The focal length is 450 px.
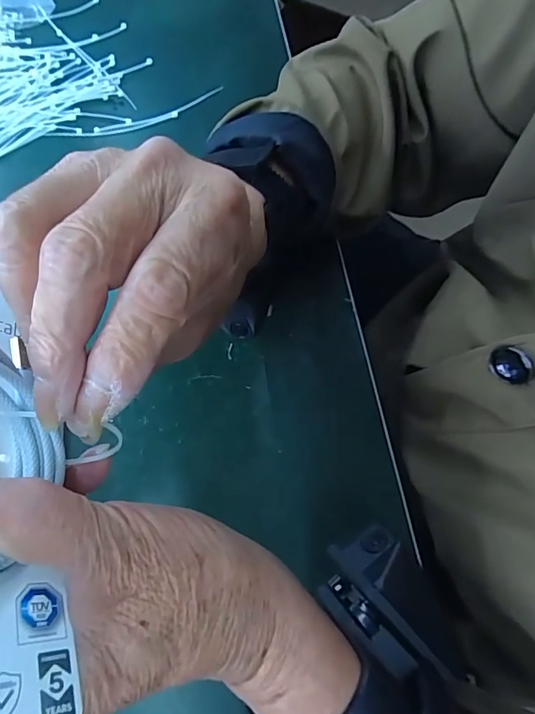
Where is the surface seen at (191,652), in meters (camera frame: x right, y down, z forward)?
(-0.028, 0.096, 0.141)

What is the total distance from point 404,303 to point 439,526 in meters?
0.248

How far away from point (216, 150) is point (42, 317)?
178 millimetres

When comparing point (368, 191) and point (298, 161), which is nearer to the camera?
point (298, 161)

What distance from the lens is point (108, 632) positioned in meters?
0.130

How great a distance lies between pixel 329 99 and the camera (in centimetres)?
29.7

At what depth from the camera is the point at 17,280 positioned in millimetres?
124

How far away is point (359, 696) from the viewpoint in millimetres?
170

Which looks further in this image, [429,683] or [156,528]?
[429,683]

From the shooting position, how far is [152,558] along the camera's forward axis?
5.63 inches

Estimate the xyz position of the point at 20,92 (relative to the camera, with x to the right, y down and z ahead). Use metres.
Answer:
(-0.219, -0.227, 0.350)

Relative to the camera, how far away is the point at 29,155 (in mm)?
338

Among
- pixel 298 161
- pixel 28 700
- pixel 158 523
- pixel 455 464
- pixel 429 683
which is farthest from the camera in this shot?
pixel 455 464

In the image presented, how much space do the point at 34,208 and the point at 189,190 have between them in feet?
0.161

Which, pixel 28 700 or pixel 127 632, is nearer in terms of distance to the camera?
pixel 28 700

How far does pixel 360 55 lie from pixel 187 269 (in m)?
0.250

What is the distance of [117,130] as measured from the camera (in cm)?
36.1

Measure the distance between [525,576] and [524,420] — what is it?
76 mm

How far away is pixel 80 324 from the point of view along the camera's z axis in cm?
12.4

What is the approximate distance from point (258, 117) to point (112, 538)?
23.1 cm

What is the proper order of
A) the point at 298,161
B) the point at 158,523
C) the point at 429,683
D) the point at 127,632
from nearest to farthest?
the point at 127,632
the point at 158,523
the point at 429,683
the point at 298,161

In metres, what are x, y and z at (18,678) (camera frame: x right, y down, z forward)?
(-0.072, 0.092, 0.112)

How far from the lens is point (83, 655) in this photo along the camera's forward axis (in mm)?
126
